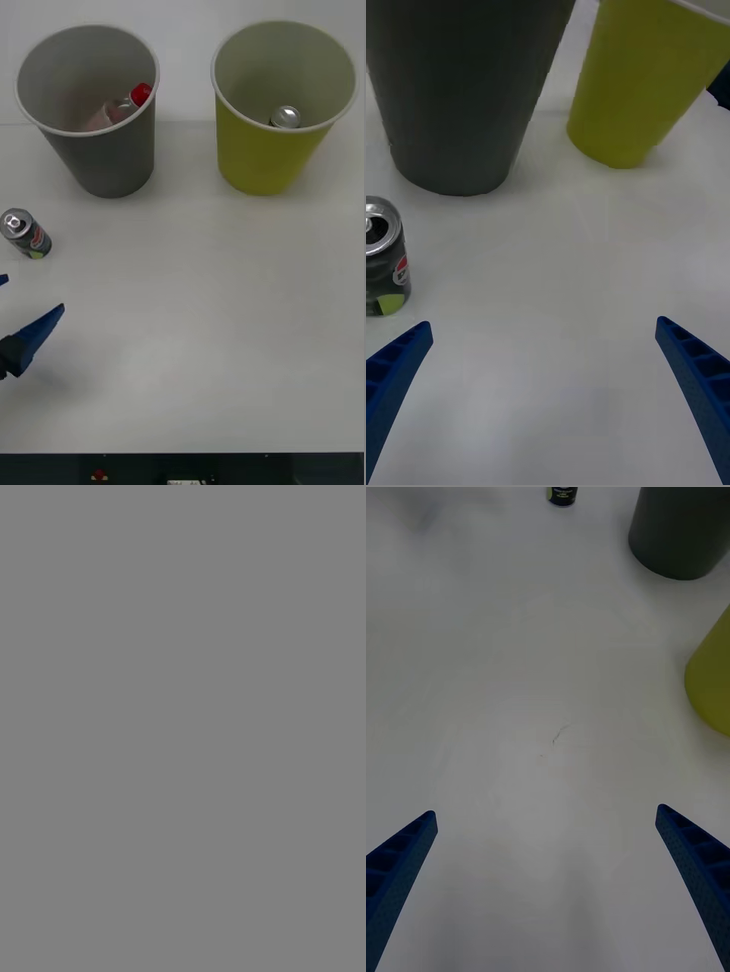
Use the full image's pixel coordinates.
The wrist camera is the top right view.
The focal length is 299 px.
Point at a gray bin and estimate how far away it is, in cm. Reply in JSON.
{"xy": [457, 99], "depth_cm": 25.4}
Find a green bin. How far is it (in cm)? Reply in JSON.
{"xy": [646, 83], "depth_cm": 37.4}
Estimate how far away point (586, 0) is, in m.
0.989
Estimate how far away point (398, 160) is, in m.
0.345
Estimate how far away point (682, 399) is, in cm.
29.9
